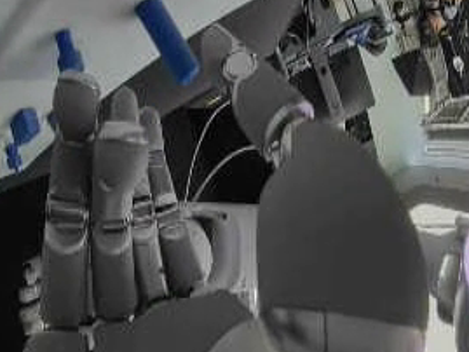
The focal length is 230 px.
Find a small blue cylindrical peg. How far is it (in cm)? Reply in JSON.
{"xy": [175, 53], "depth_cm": 12.0}
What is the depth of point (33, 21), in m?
0.082
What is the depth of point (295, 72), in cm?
125.4
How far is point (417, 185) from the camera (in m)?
2.489
